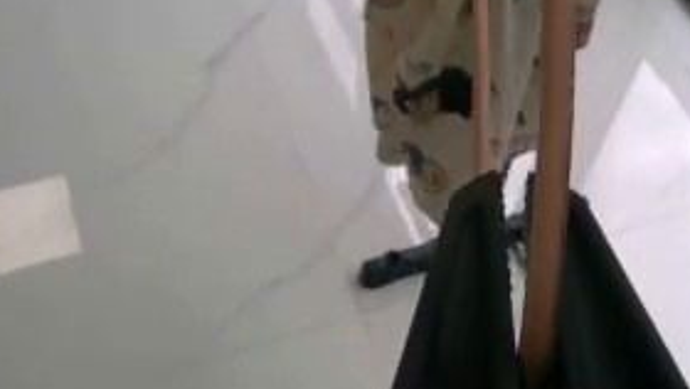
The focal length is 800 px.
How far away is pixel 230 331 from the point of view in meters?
1.241

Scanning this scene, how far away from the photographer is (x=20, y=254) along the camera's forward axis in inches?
51.11

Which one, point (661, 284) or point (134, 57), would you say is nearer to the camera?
point (661, 284)

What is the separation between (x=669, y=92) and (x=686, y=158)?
166 mm

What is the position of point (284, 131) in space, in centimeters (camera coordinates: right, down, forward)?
(-10.0, -11.1, 146.3)

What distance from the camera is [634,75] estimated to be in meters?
1.550

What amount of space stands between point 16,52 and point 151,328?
0.613 m

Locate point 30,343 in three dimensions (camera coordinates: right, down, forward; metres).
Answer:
(-0.453, 0.220, 1.218)

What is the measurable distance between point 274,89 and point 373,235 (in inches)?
14.20

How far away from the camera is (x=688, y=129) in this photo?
4.829ft

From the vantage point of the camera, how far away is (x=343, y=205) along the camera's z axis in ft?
4.522

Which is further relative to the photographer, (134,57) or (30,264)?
(134,57)

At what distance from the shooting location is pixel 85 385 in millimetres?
1187

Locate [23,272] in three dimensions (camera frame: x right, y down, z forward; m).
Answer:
(-0.485, 0.121, 1.282)

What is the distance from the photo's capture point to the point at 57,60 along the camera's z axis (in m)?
1.515

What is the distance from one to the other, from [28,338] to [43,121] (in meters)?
0.403

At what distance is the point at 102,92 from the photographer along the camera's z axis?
4.868 feet

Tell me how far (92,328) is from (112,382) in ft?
0.308

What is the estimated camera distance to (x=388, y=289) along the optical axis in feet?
4.228

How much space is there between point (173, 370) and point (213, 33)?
687 millimetres
